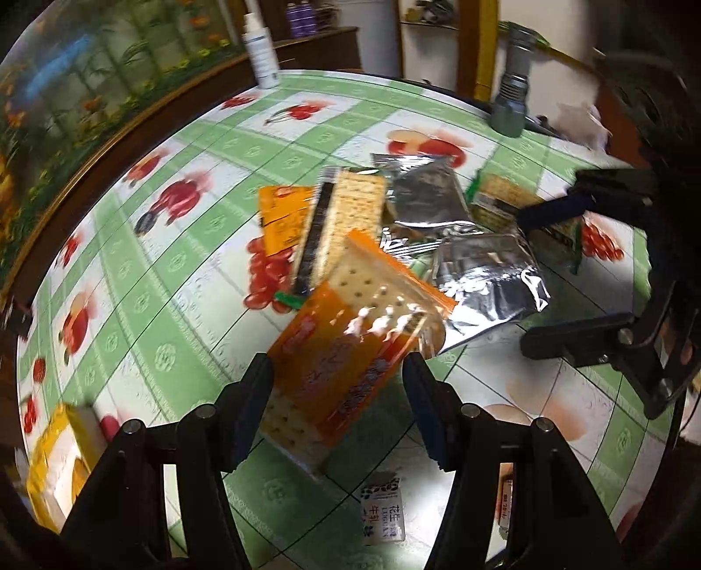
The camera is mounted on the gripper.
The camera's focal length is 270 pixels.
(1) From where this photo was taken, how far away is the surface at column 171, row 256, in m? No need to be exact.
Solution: 0.22
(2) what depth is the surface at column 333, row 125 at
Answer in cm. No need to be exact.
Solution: 28
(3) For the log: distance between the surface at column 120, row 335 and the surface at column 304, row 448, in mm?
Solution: 199
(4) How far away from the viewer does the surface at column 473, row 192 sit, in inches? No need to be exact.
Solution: 7
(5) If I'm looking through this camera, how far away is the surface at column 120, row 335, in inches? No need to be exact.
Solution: 7
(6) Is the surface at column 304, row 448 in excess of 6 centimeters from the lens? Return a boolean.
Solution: true
